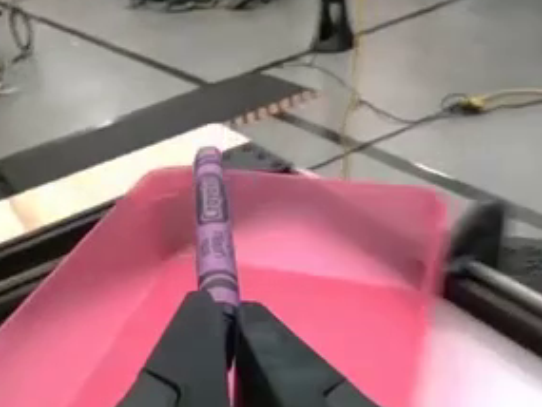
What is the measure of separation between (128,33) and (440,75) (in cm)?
202.2

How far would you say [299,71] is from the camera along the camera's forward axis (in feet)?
10.321

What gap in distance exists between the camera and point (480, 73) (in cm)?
296.5

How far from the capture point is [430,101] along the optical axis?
273.7 centimetres

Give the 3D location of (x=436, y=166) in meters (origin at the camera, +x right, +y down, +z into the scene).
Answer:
(0.555, -0.125, 2.249)

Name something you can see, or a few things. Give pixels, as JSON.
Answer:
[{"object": "pink tray", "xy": [316, 328]}, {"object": "purple crayon", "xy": [208, 223]}]

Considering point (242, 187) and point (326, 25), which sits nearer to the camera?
point (242, 187)

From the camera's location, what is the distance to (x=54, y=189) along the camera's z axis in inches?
21.17

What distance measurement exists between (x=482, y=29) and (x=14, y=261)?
3.455m

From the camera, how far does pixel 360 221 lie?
0.405 meters

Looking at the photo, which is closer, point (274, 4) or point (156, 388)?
point (156, 388)

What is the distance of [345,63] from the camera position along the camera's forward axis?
126.56 inches

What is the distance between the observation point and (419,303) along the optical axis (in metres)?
0.381

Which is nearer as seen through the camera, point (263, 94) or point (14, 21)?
point (263, 94)

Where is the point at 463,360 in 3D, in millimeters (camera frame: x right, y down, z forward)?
(100, 83, 344)

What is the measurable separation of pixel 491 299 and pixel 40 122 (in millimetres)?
2752

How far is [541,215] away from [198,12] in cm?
292.9

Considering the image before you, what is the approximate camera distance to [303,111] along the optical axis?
2744 mm
